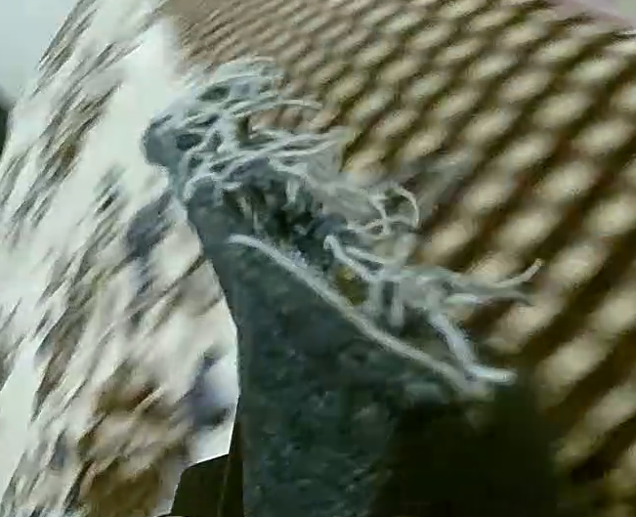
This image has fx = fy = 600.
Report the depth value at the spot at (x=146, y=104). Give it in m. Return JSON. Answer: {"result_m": 0.70}
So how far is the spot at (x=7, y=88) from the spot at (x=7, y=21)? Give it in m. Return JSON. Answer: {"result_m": 0.23}
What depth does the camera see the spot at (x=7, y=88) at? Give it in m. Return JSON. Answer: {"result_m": 1.78}
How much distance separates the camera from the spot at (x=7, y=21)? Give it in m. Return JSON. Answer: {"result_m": 1.67}
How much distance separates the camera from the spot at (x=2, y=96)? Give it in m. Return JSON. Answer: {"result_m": 1.79}
